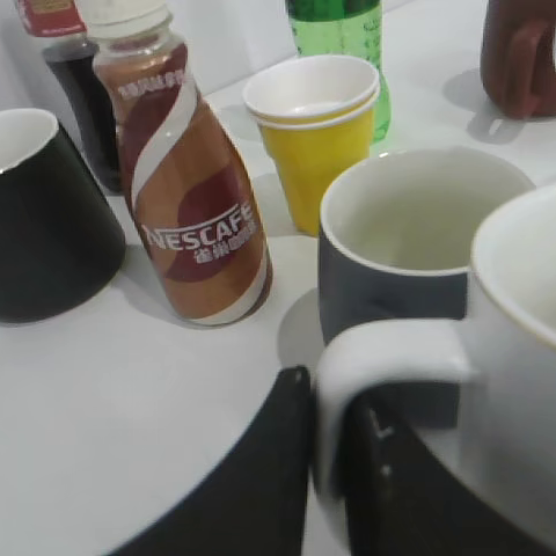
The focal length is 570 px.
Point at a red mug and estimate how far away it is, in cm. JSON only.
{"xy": [524, 58], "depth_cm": 35.6}
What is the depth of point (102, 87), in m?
0.352
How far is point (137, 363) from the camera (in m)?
0.273
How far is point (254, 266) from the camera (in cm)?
27.5
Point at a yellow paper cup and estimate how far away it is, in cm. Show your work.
Position in the image: (314, 127)
Edges: (272, 159), (374, 118)
Apparent size = √((374 − 272)² + (159 − 118)²) = 110 px
Physical size ≈ 5.8 cm
Depth = focal length × physical size / apparent size = 570 × 5.8 / 110 = 30.1 cm
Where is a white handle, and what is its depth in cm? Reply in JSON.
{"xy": [389, 359], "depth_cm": 9.5}
